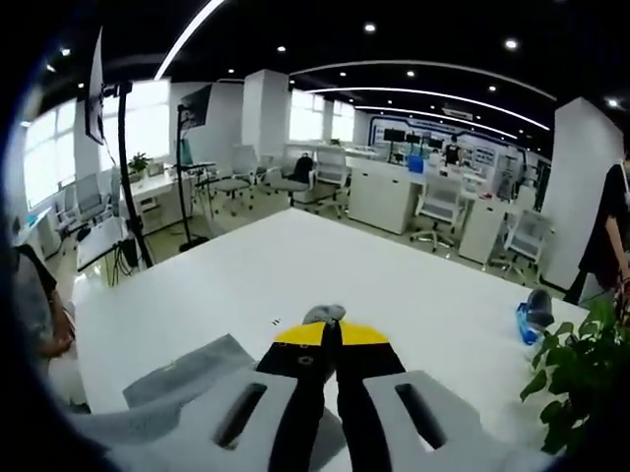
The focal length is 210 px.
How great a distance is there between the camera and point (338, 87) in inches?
184.39

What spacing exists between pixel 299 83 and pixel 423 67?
3245 millimetres

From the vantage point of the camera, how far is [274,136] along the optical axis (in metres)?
4.181

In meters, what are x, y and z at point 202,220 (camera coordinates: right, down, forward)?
(-1.744, -0.126, 2.577)

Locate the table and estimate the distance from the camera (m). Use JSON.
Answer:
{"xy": [325, 275], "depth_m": 0.632}

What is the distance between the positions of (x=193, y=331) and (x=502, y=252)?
3.352 meters

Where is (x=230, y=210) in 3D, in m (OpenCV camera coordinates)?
(-1.438, -0.285, 2.924)

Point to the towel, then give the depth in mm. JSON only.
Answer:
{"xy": [187, 374], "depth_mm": 275}

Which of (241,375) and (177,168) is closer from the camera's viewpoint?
(241,375)

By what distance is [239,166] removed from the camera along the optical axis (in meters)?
3.244

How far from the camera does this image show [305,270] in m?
0.645

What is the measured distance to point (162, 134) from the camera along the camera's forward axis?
292.7cm

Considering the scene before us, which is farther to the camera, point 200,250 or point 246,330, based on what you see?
point 200,250

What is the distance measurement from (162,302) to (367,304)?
1.909ft

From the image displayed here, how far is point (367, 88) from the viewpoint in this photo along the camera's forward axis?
4.326m

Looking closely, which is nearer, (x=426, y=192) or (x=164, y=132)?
(x=426, y=192)

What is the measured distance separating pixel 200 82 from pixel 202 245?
491.9 cm

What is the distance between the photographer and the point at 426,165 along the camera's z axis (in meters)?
2.614

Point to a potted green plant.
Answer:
(581, 383)

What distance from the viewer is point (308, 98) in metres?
5.194
